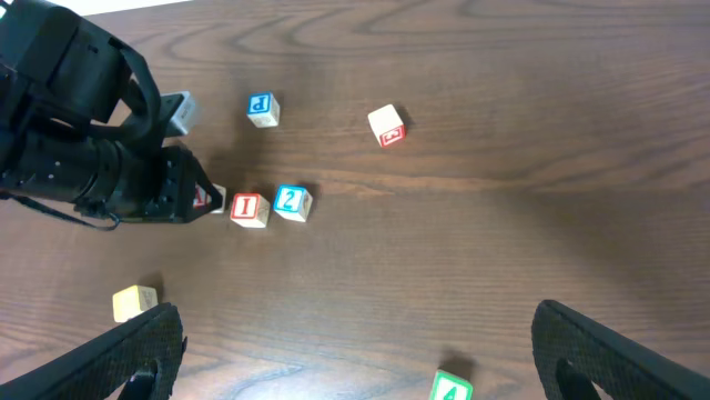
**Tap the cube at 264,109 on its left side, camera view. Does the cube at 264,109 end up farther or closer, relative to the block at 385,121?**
closer

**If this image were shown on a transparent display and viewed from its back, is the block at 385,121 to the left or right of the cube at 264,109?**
left

